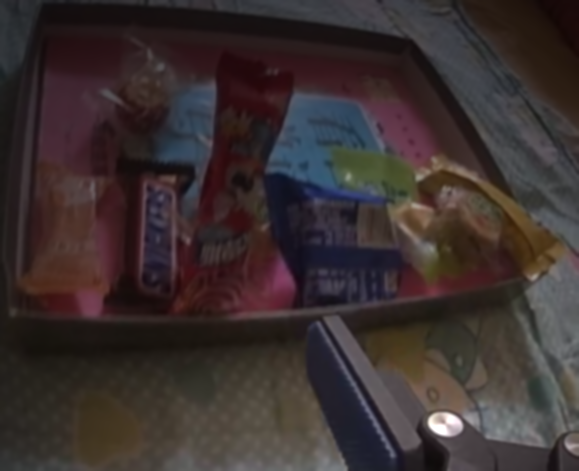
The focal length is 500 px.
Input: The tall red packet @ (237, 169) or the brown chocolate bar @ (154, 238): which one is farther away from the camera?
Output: In this photo, of the tall red packet @ (237, 169) and the brown chocolate bar @ (154, 238), the more distant one is the brown chocolate bar.
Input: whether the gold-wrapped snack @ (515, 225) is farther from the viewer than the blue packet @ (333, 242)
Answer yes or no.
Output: yes
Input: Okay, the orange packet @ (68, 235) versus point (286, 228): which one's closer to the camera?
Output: In the comparison between the orange packet @ (68, 235) and point (286, 228), the closer to the camera is the orange packet @ (68, 235).
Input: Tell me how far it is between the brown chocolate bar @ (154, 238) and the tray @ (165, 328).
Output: A straight line from the brown chocolate bar @ (154, 238) to the tray @ (165, 328) would be 1.8 inches long.
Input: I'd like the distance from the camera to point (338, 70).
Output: The distance between the lens and point (338, 70) is 15.0 inches.
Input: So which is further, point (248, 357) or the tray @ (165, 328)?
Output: Of the pair point (248, 357) and the tray @ (165, 328), the one farther out is point (248, 357).
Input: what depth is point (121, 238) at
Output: The distance between the lens and point (121, 238) is 9.1 inches.
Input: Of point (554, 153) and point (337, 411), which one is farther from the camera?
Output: When point (337, 411) and point (554, 153) are compared by camera distance, the farther is point (554, 153).
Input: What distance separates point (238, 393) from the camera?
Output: Along the camera's viewing axis, point (238, 393) is 8.5 inches out.
